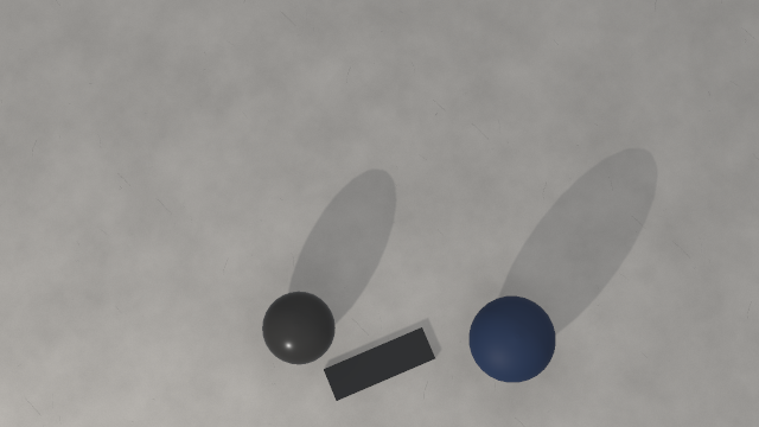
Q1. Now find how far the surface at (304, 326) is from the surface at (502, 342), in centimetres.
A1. About 14.9 centimeters

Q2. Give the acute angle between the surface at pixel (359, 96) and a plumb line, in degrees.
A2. About 90 degrees

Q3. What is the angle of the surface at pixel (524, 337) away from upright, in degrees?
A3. About 80 degrees

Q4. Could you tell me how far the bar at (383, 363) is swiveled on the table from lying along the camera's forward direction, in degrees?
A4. About 69 degrees

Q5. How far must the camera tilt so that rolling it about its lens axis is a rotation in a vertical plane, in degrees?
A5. About 80 degrees

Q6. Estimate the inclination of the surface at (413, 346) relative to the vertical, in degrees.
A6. About 90 degrees

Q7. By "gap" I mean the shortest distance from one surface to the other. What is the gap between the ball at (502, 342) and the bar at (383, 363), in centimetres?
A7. About 3.3 centimeters

